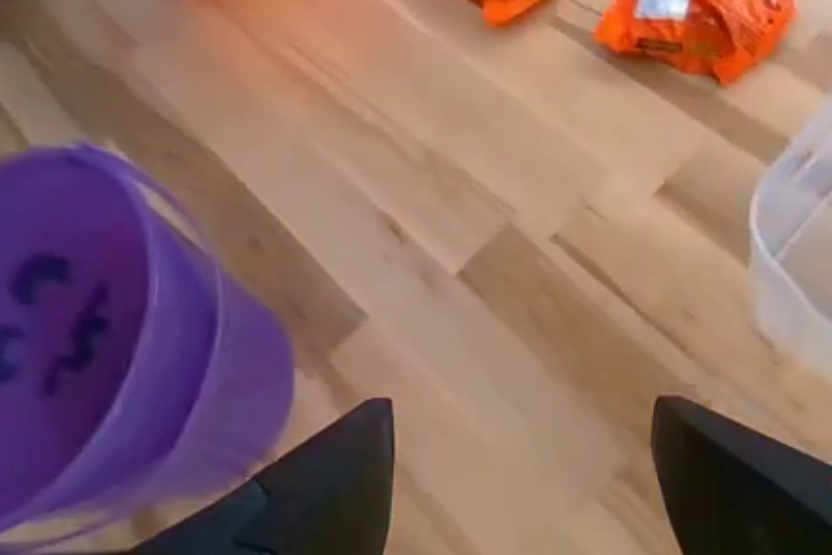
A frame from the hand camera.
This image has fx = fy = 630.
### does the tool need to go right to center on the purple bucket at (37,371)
no

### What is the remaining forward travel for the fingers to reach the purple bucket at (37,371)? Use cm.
18.0 centimeters

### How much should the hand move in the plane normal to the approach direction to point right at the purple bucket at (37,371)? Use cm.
left by 22.6 centimeters / down by 7.6 centimeters

